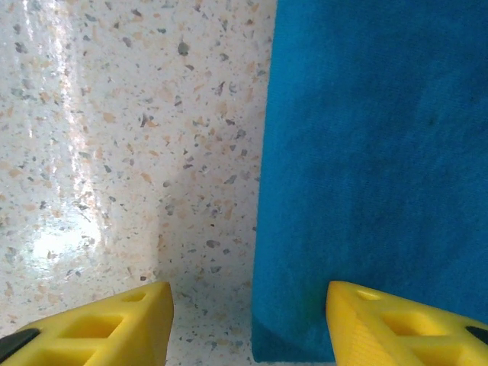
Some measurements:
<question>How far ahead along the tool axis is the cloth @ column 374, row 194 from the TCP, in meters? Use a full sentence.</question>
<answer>The forward offset of the cloth @ column 374, row 194 from the gripper's fingertips along the gripper's pointing direction is 0.019 m.</answer>
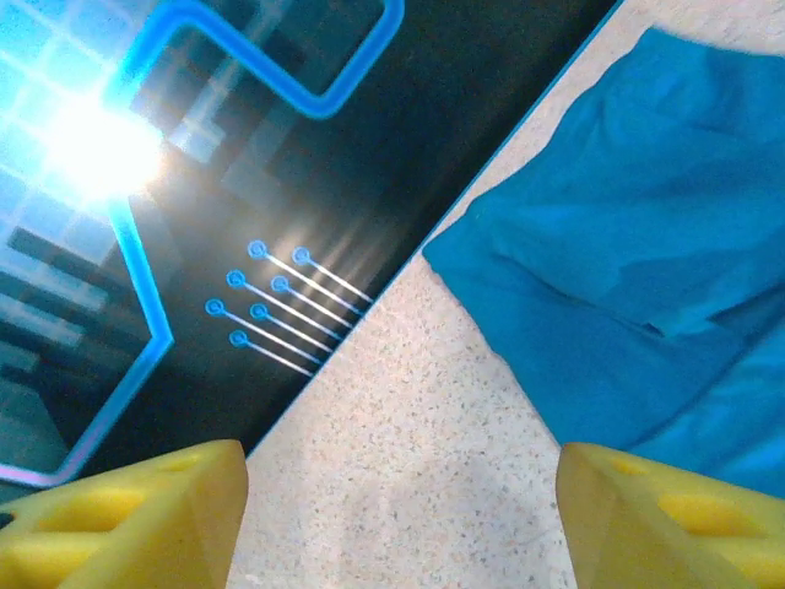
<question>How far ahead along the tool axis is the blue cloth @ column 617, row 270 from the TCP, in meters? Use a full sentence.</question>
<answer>The forward offset of the blue cloth @ column 617, row 270 from the gripper's fingertips along the gripper's pointing direction is 0.194 m.</answer>
